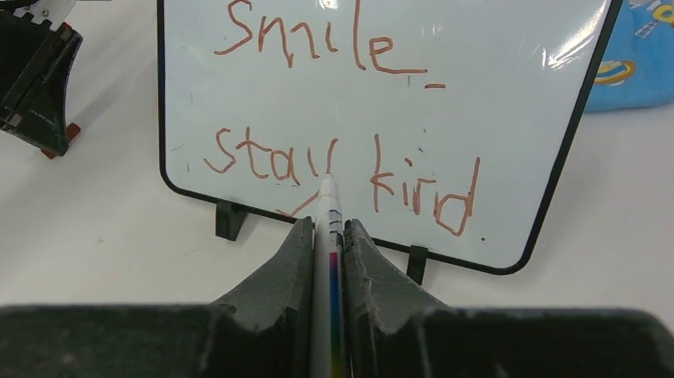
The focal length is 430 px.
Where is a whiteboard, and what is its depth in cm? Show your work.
Location: (385, 62)
Endpoints: (160, 68), (578, 119)
Size in the image = sqrt((578 - 160)^2 + (119 - 68)^2) = 421 px
True size: about 29.2 cm
Depth = focal length * true size / size in the image = 430 * 29.2 / 421 = 29.8 cm
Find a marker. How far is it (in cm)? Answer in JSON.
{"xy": [325, 332], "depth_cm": 9.9}
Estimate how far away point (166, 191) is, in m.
0.388
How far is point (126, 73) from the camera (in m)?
0.474
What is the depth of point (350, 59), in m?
0.289
